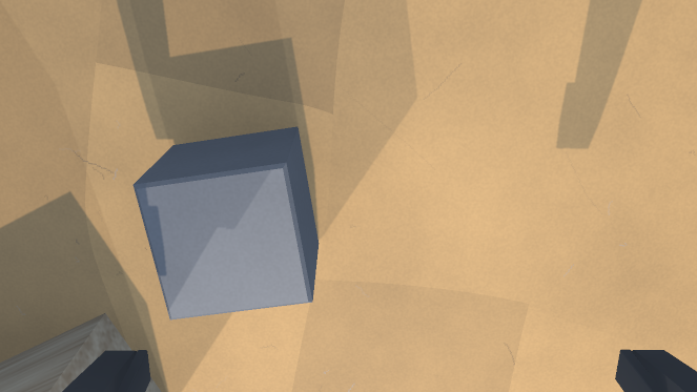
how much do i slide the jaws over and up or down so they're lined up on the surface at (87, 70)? Needs 2.7 inches left and 1.9 inches up to point at the surface at (87, 70).
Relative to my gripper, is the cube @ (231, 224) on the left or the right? Left!
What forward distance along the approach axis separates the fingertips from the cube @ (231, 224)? Still 0.7 inches.
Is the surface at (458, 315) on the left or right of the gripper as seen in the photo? I'd say right.
